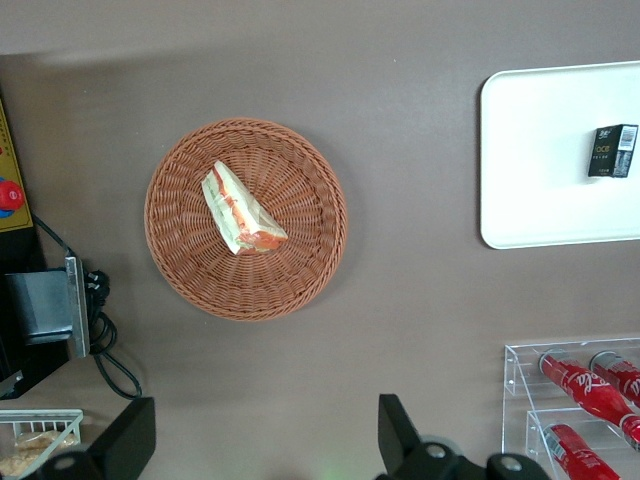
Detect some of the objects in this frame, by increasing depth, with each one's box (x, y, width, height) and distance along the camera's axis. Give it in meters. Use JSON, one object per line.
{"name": "wrapped sandwich", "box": [202, 161, 86, 94], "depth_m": 0.490}
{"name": "red emergency stop button", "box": [0, 180, 25, 32], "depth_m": 0.532}
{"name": "small black box", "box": [588, 124, 50, 54], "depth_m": 0.540}
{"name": "red soda bottle", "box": [543, 424, 78, 56], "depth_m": 0.541}
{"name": "red soda bottle", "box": [539, 350, 101, 100], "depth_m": 0.541}
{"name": "white tray", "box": [481, 61, 159, 188], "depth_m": 0.580}
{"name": "round wicker basket", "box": [145, 118, 202, 203], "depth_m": 0.586}
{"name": "red soda bottle", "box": [589, 351, 51, 57], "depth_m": 0.592}
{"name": "packaged bread", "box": [0, 430, 79, 47], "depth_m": 0.639}
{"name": "clear plastic bin", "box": [502, 338, 138, 142], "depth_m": 0.642}
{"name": "clear plastic bin", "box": [0, 409, 83, 70], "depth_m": 0.676}

